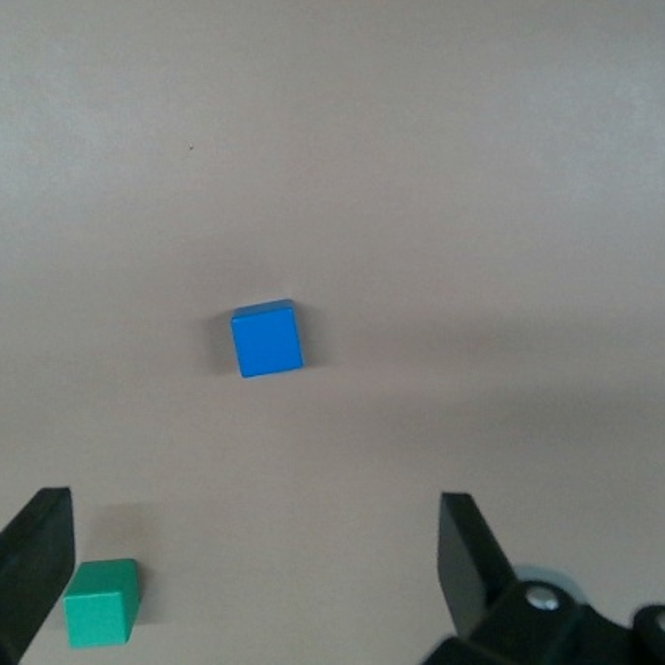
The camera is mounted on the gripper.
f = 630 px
Does the blue block @ x=264, y=330 stretch wider than 6.7 centimeters? (Y/N)
Answer: N
If I'm looking through this camera, how far away is the cube @ x=100, y=599?
Answer: Estimated at 51.7 centimeters.
Please report the distance between the lens and the blue block @ x=264, y=330.
Answer: Roughly 49.3 centimeters from the viewpoint.
